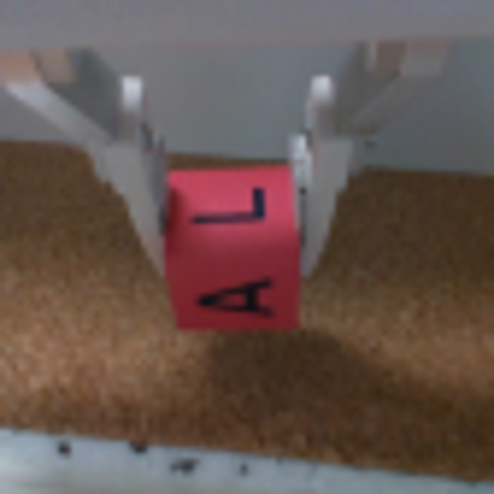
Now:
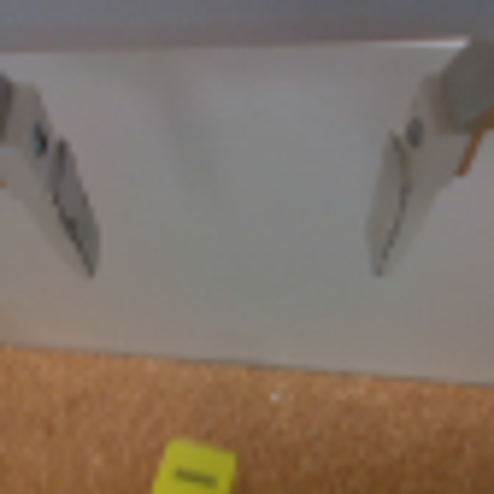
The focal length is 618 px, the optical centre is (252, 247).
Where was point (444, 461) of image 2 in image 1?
out of view
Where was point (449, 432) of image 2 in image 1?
out of view
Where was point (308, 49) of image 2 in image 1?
out of view
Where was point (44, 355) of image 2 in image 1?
out of view
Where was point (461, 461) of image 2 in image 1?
out of view
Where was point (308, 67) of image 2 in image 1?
out of view
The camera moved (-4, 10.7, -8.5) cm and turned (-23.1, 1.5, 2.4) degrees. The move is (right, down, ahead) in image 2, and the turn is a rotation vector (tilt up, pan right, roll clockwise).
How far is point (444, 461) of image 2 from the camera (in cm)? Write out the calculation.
Match in image 1: out of view, so can't triangulate
Estimated depth ≈ 36.7 cm
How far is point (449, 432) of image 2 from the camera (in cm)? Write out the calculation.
Match in image 1: out of view, so can't triangulate
Estimated depth ≈ 38.0 cm
